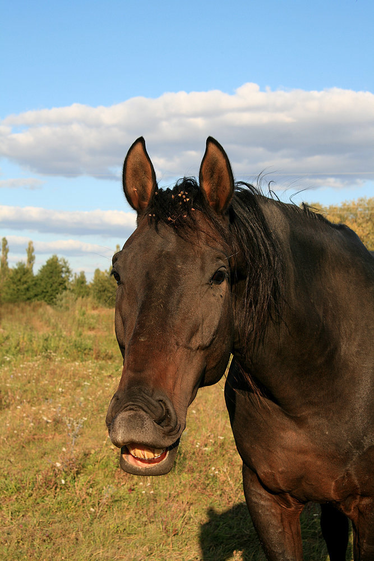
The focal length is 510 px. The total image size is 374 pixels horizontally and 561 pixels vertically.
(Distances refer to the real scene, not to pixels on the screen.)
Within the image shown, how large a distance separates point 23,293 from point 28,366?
1290 cm

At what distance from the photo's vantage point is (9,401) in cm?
789

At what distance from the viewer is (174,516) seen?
4.83 metres

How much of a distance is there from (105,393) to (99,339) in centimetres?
513

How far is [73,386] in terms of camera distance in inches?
350

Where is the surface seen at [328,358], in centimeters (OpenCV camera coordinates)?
(78, 43, 283)

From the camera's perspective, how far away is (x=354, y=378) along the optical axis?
112 inches

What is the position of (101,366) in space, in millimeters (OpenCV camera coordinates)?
(-1822, 1828, 10898)

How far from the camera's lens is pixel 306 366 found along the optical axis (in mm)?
2797

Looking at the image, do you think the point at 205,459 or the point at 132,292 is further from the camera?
the point at 205,459

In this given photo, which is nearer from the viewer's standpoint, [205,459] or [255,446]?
[255,446]

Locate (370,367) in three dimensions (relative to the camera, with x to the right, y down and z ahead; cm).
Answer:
(103, 49, 286)

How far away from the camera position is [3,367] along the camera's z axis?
10250 millimetres

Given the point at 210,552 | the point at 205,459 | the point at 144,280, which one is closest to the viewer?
the point at 144,280

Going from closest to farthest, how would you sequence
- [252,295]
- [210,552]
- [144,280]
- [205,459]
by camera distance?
[144,280] → [252,295] → [210,552] → [205,459]

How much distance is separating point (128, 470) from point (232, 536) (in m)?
3.27

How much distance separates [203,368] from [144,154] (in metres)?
1.15

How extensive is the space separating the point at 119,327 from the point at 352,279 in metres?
1.49

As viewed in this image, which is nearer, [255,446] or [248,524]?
[255,446]

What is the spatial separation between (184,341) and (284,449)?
116 centimetres

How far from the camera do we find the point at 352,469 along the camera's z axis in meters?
2.75

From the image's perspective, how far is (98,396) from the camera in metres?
8.24

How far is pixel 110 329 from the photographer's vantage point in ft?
50.4
